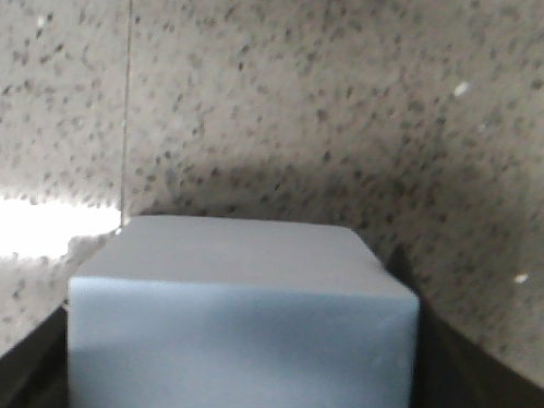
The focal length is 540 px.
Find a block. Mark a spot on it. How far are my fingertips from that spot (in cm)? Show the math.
Where the fingertips would meet: at (238, 326), depth ≈ 11.7 cm
Block: at (239, 301), depth ≈ 8.7 cm
Forward = object depth - fingertip depth = 8.7 - 11.7 = -3.0 cm
Right of the fingertips ≈ -0.1 cm
Down from the fingertips ≈ -1.2 cm
Straight-line distance = sqrt(forward^2 + right^2 + down^2) = sqrt((-3.0)^2 + (-0.1)^2 + (-1.2)^2) = 3.2 cm
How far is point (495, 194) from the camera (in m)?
0.147
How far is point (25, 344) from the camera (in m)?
0.090
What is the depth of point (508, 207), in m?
0.147
